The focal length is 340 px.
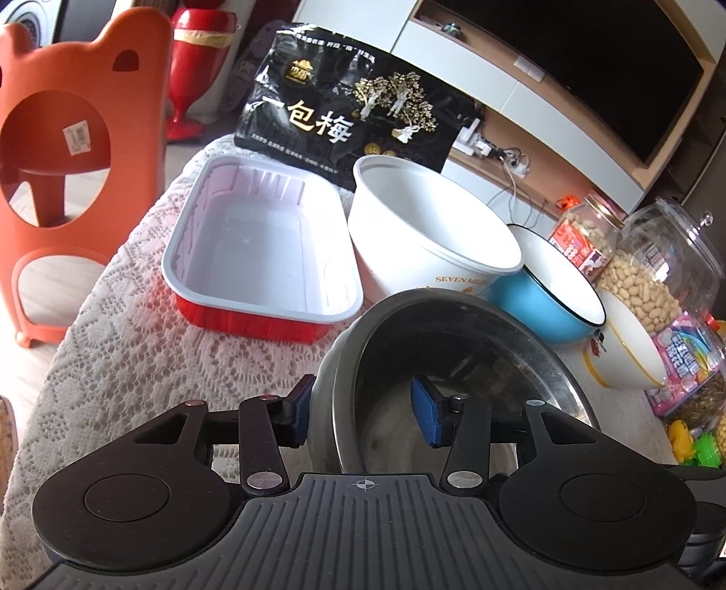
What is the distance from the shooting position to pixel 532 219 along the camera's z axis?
5.662 ft

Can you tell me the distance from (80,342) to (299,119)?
30.4 centimetres

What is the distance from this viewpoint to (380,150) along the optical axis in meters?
0.346

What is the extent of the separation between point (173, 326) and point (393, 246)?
141 millimetres

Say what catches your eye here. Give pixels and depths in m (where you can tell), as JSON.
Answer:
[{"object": "dark television", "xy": [589, 68], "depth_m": 1.174}, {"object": "orange plastic stool", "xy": [68, 150]}, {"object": "lace tablecloth", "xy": [114, 345]}, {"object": "white TV cabinet", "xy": [498, 82], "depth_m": 1.244}]

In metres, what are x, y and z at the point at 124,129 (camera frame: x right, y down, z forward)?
(-0.301, -0.214, 0.308)

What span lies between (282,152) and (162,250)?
206 mm

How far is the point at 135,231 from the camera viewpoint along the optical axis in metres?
0.207

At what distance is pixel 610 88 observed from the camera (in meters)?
1.221

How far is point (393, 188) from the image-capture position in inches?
11.42

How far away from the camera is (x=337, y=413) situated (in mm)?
104

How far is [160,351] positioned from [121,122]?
13.48 inches

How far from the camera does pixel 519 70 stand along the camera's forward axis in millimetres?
1316

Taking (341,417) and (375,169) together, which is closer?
(341,417)

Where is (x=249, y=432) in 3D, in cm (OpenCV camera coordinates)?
(-2.9, 3.3, 7.7)

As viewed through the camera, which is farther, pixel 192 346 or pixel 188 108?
pixel 188 108

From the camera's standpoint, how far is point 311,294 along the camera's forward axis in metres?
0.238

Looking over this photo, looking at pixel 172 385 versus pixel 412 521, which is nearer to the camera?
pixel 412 521
